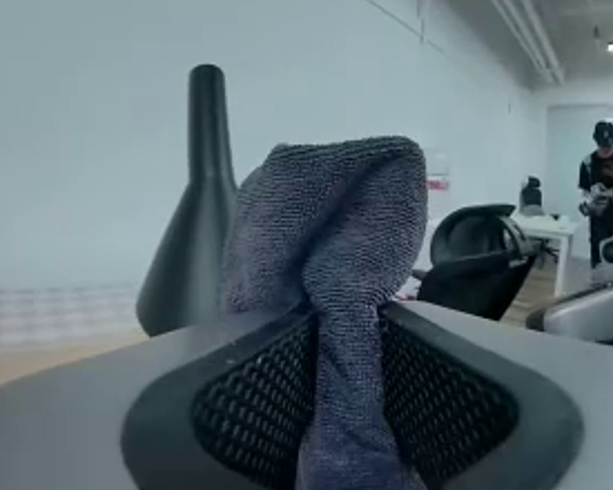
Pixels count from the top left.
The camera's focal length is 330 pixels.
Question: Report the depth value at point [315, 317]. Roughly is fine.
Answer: The distance from the camera to point [315, 317] is 0.10 meters.

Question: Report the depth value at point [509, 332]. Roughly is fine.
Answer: The distance from the camera to point [509, 332] is 0.08 meters.

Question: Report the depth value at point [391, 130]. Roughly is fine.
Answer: The distance from the camera to point [391, 130] is 1.90 meters.

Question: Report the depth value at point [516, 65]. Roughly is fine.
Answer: The distance from the camera to point [516, 65] is 3.69 meters.

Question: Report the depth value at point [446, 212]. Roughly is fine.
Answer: The distance from the camera to point [446, 212] is 2.09 meters.

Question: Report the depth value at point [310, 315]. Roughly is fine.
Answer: The distance from the camera to point [310, 315] is 0.10 meters.

